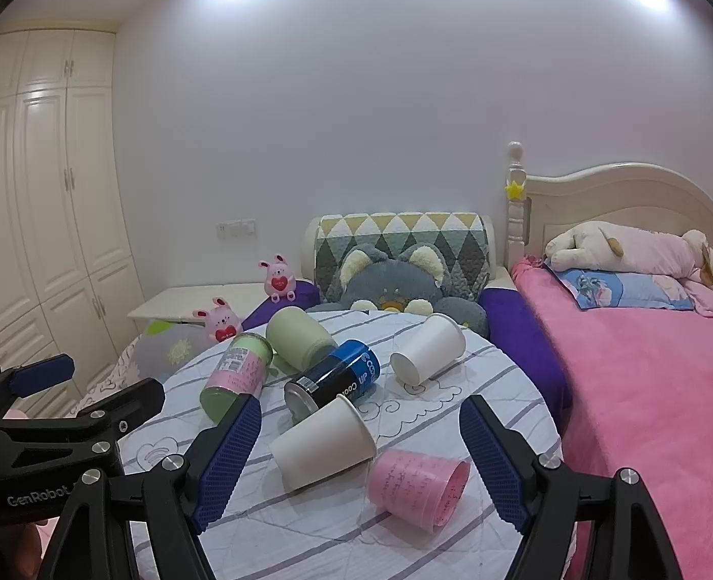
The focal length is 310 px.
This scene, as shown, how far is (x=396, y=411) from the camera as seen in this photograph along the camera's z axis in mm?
336

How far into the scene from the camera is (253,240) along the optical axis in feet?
4.733

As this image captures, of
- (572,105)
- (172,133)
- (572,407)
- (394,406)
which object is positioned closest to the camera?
(394,406)

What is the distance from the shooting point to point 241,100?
1177 mm

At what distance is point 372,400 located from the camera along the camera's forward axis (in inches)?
14.09

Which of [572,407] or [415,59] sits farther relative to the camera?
[415,59]

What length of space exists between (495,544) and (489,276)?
981mm

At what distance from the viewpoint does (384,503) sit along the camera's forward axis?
20.0 centimetres

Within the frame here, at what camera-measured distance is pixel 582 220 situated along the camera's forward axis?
1025mm

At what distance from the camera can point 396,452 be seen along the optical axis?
0.747ft

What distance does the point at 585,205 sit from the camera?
997 mm

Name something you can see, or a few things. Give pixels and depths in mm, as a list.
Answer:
- blue-black can [337, 376]: 330 mm
- pink-green can [238, 376]: 334 mm
- pink cup [418, 486]: 190 mm
- striped cloth [324, 554]: 179 mm
- green cup [299, 338]: 409 mm

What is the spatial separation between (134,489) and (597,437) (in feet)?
2.080

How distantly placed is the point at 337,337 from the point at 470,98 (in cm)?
106.0

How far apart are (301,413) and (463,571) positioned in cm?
22.9

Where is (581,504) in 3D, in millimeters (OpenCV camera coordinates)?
(61, 55, 52)

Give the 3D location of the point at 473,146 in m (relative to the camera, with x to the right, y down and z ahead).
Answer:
(0.445, -0.563, 1.065)

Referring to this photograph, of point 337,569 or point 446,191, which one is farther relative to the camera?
point 446,191
